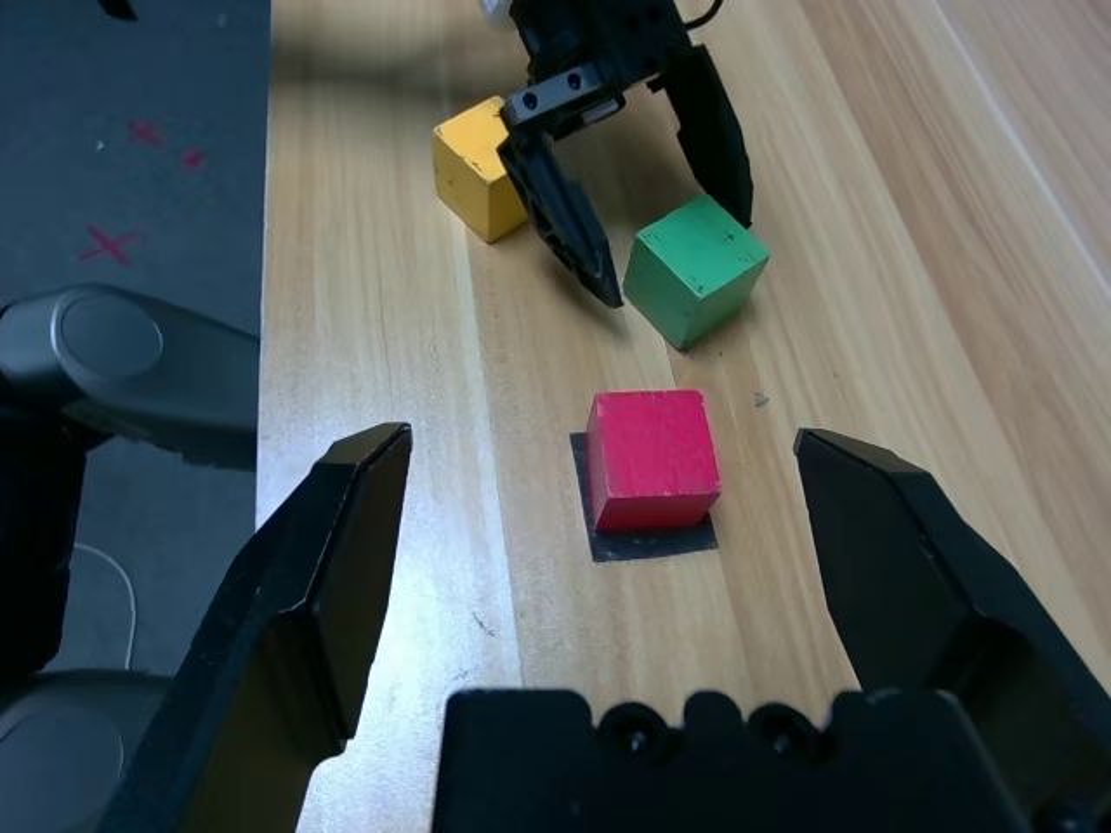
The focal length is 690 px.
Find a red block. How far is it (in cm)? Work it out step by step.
Location: (650, 443)
Opposite edges: (649, 390), (656, 527)
Size in pixels = √((656 - 649)² + (527 - 390)²) = 137 px
Actual size ≈ 5.2 cm
Distance = focal length × actual size / size in pixels = 690 × 5.2 / 137 = 26.2 cm
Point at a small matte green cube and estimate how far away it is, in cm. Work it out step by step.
Location: (696, 264)
Opposite edges: (645, 315), (737, 223)
Size in pixels = √((737 - 645)² + (315 - 223)²) = 130 px
Actual size ≈ 5.5 cm
Distance = focal length × actual size / size in pixels = 690 × 5.5 / 130 = 29.2 cm
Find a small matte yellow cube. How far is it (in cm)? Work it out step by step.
Location: (473, 181)
Opposite edges: (463, 112), (489, 242)
Size in pixels = √((489 - 463)² + (242 - 112)²) = 133 px
Actual size ≈ 5.8 cm
Distance = focal length × actual size / size in pixels = 690 × 5.8 / 133 = 30.1 cm
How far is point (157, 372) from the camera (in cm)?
41.8
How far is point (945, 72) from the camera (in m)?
0.393
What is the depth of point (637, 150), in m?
0.360
